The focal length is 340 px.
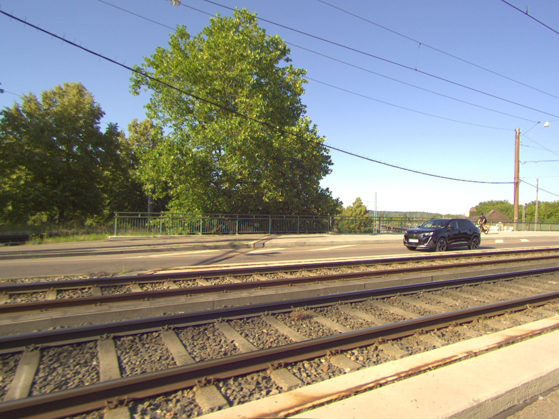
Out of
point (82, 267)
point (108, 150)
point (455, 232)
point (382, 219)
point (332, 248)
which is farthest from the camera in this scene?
point (108, 150)

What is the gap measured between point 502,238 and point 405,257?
17913 millimetres

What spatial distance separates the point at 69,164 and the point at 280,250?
23633 millimetres

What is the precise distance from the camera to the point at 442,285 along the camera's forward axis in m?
6.75

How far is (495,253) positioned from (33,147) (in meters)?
28.9

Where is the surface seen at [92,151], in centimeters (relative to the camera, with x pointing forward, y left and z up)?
(2883, 1566, 465)

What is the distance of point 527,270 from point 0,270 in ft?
42.8

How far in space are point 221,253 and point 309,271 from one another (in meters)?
5.81

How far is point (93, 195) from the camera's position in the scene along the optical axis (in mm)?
30511

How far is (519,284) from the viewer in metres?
7.27

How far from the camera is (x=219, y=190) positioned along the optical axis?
20.5 metres

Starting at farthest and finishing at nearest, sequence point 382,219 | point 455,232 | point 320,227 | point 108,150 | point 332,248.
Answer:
point 108,150 > point 382,219 > point 320,227 > point 455,232 > point 332,248

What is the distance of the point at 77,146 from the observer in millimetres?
27441

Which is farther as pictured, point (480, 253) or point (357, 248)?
point (357, 248)

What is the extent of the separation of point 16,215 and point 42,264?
21647mm

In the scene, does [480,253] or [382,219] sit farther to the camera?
[382,219]

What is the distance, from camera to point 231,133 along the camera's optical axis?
19309 mm

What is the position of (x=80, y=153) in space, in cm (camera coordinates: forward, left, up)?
(2917, 1682, 459)

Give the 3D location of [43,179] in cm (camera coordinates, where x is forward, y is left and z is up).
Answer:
(2772, 1895, 227)

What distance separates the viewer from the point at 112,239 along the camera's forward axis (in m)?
16.1

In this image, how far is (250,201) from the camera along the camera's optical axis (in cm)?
2182

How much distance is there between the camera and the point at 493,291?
651 cm
